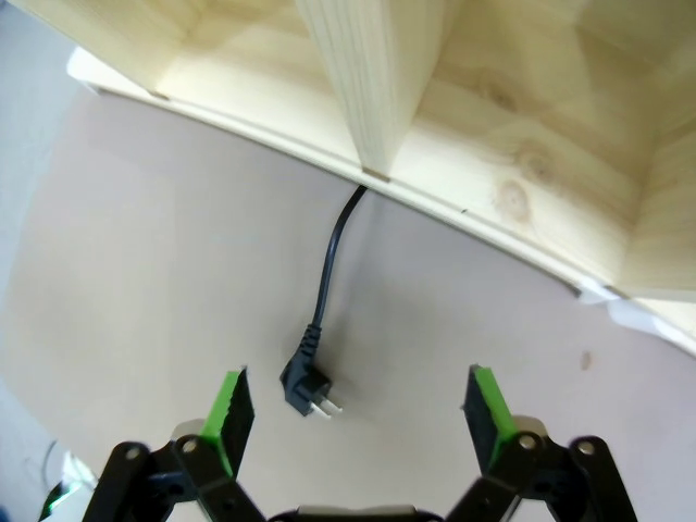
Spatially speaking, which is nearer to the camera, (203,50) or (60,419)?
(203,50)

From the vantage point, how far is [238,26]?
25.9 cm

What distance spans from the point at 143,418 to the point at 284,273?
0.688ft

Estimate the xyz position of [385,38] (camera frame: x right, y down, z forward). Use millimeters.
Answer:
(11, -67, 101)

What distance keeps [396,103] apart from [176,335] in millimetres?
279

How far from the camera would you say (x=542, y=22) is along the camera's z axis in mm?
223

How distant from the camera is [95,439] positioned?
343 mm

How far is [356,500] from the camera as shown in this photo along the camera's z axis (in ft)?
1.001

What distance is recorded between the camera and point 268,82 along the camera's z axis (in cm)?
25.4

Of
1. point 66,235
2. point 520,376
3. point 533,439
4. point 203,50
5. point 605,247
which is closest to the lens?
point 533,439

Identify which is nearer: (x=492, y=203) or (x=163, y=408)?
(x=492, y=203)

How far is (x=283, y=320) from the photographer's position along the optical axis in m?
0.317

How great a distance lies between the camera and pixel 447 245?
0.988 feet

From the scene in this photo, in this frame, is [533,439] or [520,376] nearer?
[533,439]

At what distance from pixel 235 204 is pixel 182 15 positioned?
16.8cm

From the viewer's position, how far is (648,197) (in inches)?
8.23

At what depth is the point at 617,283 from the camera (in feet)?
0.711

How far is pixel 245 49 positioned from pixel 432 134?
0.155m

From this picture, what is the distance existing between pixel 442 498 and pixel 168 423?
0.262m

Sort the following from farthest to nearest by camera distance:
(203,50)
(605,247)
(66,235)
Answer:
(66,235) → (203,50) → (605,247)

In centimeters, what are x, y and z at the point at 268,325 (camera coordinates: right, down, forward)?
(-6.7, 4.7, 31.9)

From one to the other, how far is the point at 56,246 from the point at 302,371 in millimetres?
318

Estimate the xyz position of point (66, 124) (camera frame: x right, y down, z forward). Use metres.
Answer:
(-0.335, -0.172, 0.360)
